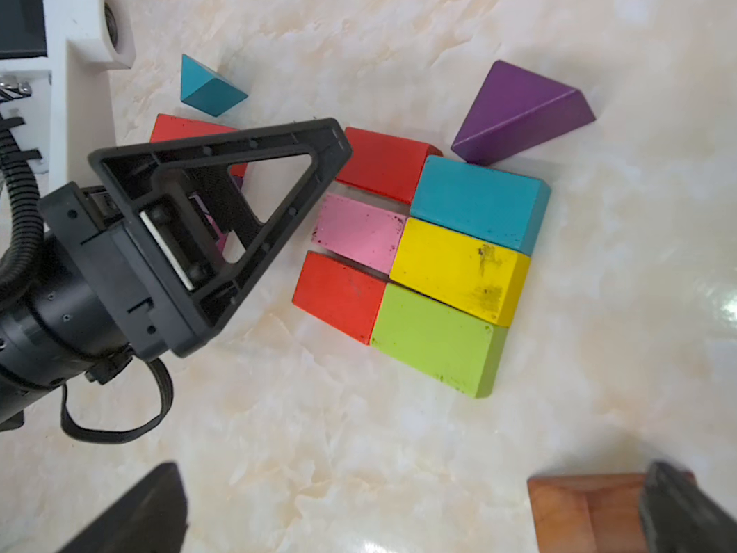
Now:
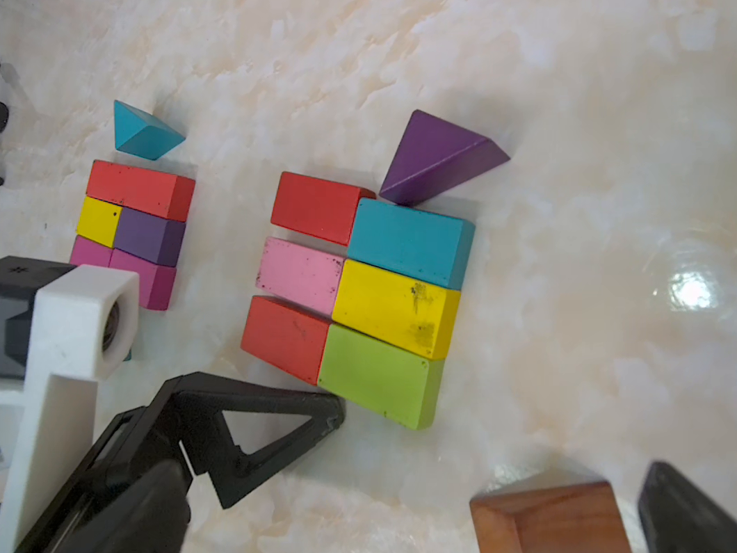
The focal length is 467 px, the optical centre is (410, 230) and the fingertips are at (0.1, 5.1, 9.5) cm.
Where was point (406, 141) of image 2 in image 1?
[484, 93]
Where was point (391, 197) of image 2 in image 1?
[461, 154]
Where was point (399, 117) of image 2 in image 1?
[474, 73]
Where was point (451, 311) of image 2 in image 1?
[521, 275]
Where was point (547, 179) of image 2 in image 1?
[637, 142]
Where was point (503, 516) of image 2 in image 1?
[571, 495]
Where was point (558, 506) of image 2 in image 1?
[635, 490]
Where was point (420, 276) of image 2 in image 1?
[488, 237]
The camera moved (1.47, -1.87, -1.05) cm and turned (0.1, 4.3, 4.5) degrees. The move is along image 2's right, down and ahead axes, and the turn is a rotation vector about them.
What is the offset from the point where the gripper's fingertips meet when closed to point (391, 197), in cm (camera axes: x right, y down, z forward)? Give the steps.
In image 1: (461, 154)
Lens distortion: small
With the camera's turn undone = (461, 154) rotated by (-0.1, -4.3, -4.5) degrees = (420, 153)
Shift in y = 153 − 197 = -44 px
Pixels from centre = 153 − 230 = -77 px
Depth = (focal length × move down − pixels from centre × move ahead) ÷ shift = (467 × (-1.87) − (-77) × (-1.05)) ÷ (-44) = (-873.29 − 80.85) ÷ (-44) = -954.14 ÷ (-44) = 21.7 cm
Right of the camera = (x − centre x) × depth ÷ focal length = (391 − 410) × 21.7 ÷ 467 = -0.9 cm
Down from the camera = (y − centre y) × depth ÷ focal length = (197 − 230) × 21.7 ÷ 467 = -1.5 cm
From the fingertips = (right, down, depth) − fingertips = (-0.9, -1.5, 21.7) − (0.1, 5.1, 9.5) = (-1.0, -6.6, 12.2) cm
Between the fingers? no
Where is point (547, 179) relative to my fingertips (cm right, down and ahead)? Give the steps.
In image 1: (637, 142)
Lens distortion: small
With the camera's turn undone = (637, 142) rotated by (-0.1, -4.3, -4.5) degrees = (588, 130)
Shift in y = 130 − 179 = -49 px
Pixels from centre = 130 − 230 = -100 px
Depth = (focal length × move down − pixels from centre × move ahead) ÷ shift = (467 × (-1.87) − (-100) × (-1.05)) ÷ (-49) = (-873.29 − 105) ÷ (-49) = -978.29 ÷ (-49) = 20.0 cm
Right of the camera ≈ 5.9 cm
Down from the camera ≈ -2.0 cm
From the fingertips = (right, down, depth) − fingertips = (5.9, -2.0, 20.0) − (0.1, 5.1, 9.5) = (5.8, -7.1, 10.5) cm
Between the fingers? no
